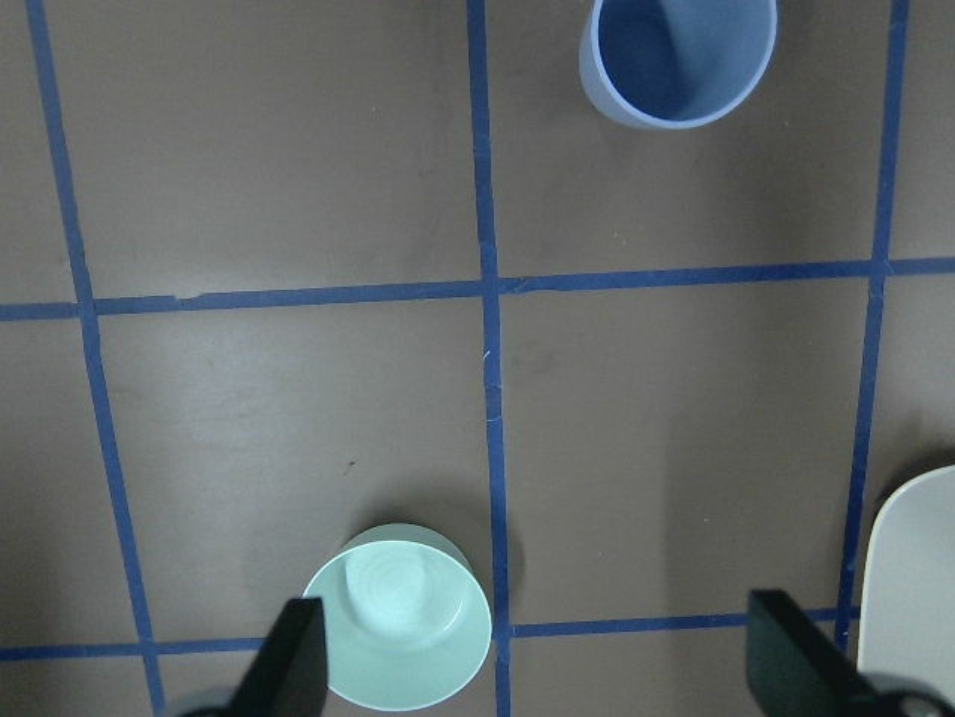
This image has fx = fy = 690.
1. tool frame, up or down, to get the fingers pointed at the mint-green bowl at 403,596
down
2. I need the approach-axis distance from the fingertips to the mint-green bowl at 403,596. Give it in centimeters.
roughly 29.3 centimeters
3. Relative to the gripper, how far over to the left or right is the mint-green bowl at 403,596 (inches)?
left 2.6 inches
